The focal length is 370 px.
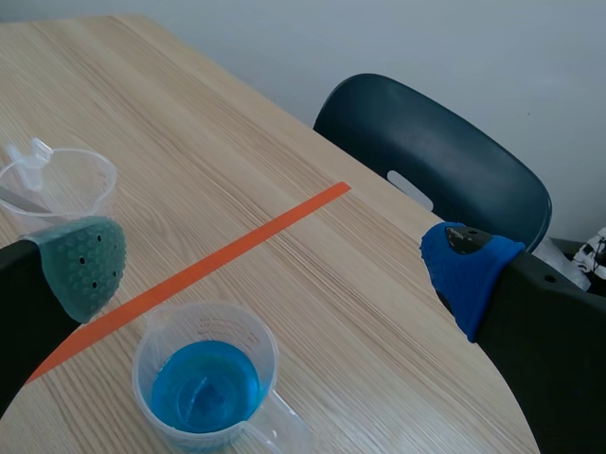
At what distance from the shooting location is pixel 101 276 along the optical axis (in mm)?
99

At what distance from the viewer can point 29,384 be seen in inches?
11.33

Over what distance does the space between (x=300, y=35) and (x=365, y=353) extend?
3.184 ft

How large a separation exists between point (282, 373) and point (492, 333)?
0.28m

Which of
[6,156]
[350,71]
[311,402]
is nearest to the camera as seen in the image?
[311,402]

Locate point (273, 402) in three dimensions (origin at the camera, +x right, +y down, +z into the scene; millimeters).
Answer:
(-23, 113, 235)

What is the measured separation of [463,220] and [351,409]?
38.4cm

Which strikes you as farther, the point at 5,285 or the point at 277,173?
the point at 277,173

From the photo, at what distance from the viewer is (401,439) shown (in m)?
0.32

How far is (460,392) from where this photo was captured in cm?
35.7

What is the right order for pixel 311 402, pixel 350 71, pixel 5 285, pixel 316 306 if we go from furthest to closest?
pixel 350 71, pixel 316 306, pixel 311 402, pixel 5 285

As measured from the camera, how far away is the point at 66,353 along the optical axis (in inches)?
12.12

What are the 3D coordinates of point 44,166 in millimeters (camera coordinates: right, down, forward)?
(-253, -56, 349)

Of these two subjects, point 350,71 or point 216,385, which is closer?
point 216,385

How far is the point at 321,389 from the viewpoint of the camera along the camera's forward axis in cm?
33.2

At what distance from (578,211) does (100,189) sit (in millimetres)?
1721

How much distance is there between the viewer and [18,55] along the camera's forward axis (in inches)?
23.75

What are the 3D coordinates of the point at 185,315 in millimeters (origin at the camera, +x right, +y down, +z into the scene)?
(-91, 66, 270)

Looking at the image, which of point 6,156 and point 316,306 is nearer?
point 316,306

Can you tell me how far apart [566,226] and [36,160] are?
5.895ft

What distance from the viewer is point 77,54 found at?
64.4 centimetres

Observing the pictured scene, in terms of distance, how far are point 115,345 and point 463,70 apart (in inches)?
46.32

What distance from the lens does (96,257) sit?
0.314 ft
